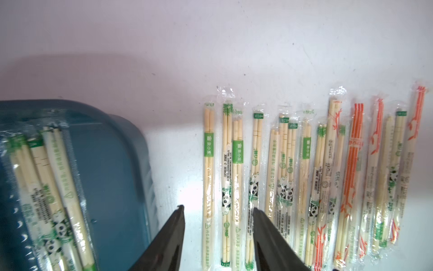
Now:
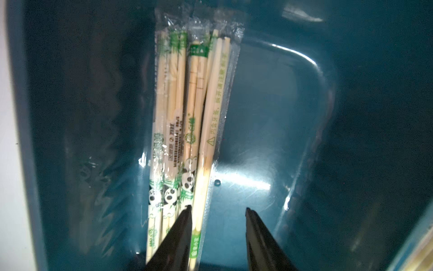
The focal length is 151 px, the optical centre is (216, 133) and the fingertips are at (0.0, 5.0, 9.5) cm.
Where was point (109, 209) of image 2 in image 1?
out of view
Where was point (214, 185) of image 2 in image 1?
[92, 224]
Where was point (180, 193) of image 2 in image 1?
[59, 241]
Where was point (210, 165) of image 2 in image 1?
[79, 211]
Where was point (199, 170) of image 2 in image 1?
[70, 217]
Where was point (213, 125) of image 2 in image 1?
[65, 184]
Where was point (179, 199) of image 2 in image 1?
[61, 245]
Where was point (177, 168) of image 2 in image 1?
[49, 223]
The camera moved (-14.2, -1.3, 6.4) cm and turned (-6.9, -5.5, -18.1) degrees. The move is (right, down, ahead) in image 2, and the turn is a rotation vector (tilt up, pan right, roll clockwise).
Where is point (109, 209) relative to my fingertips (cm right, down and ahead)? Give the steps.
In image 1: out of view, so can't triangulate
Depth by eye ≈ 10.9 cm
Right of the camera ≈ -7.8 cm
Down from the camera ≈ 5.1 cm
Offset = (right, down, depth) − fingertips = (-7.8, 5.1, 10.9) − (0.0, 5.0, 9.5) = (-7.8, 0.1, 1.4) cm
Would the fingertips close on that exact spot? no
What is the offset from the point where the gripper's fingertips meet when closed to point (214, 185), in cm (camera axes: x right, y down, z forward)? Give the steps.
In image 1: (92, 224)
Lens distortion: small
Corrected for the turn = (92, 224) rotated by (6.9, 5.5, 18.1) degrees = (103, 161)
Shift in x = 103 − 214 = -111 px
Pixels from centre = 103 − 216 = -113 px
Depth = (focal length × move right − pixels from centre × move ahead) ÷ shift = (151 × (-14.2) − (-113) × 6.4) ÷ (-111) = (-2144.2 − (-723.2)) ÷ (-111) = -1421 ÷ (-111) = 12.8 cm
Right of the camera ≈ -0.2 cm
Down from the camera ≈ 4.1 cm
Offset = (right, down, depth) − fingertips = (-0.2, 4.1, 12.8) − (0.0, 5.0, 9.5) = (-0.2, -0.9, 3.3) cm
Would the fingertips close on that exact spot? no
